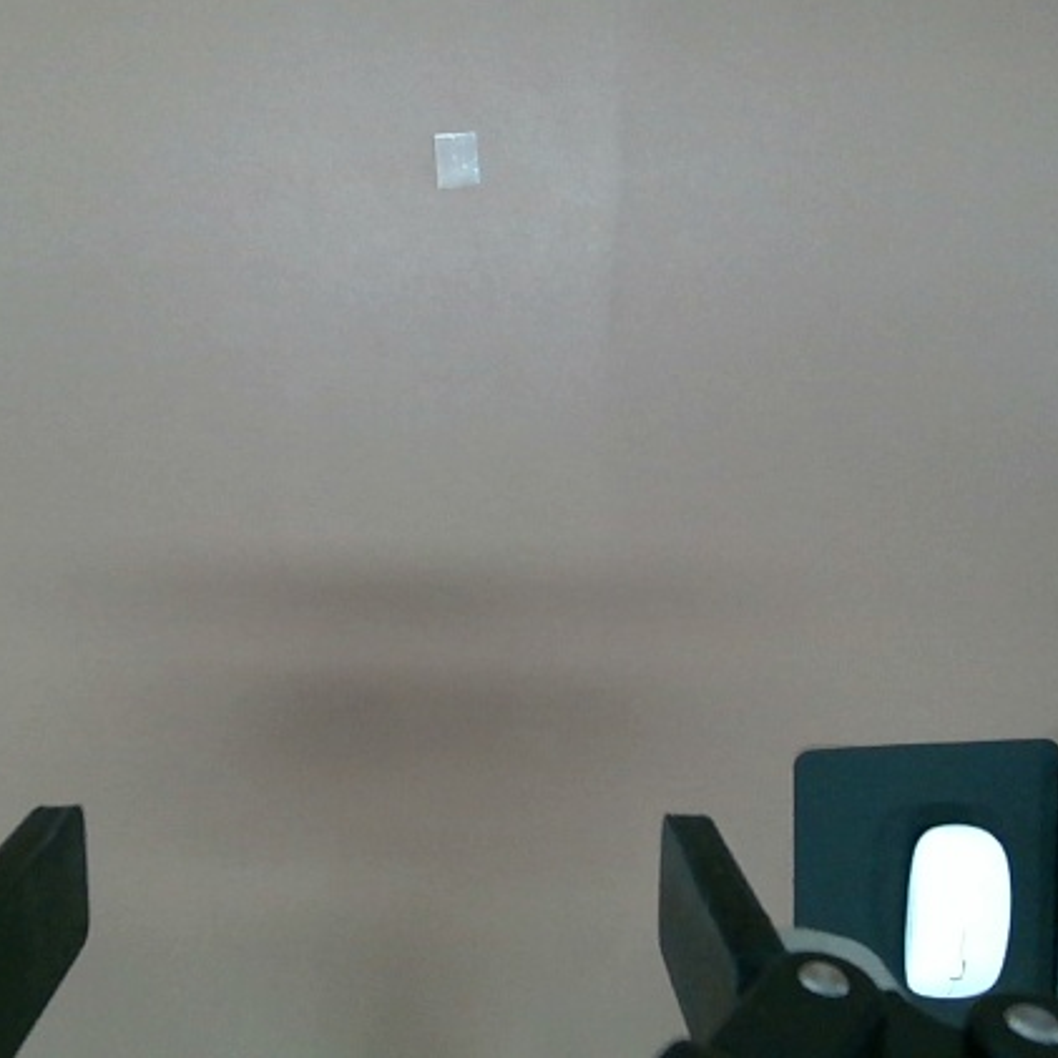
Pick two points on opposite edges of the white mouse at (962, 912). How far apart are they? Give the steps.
True span ≈ 5.9 cm
Endpoints: (908, 912), (1008, 912)
Span in pixels = 1008 - 908 = 100 px
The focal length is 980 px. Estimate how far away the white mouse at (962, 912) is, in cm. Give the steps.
Depth = focal length · true span / span in pixels = 980 · 5.9 / 100 = 57.8 cm
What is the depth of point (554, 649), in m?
0.585
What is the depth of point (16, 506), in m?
0.581
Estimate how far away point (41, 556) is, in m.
0.585
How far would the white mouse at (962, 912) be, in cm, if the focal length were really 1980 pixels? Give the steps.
Depth = focal length · true span / span in pixels = 1980 · 5.9 / 100 = 116.8 cm
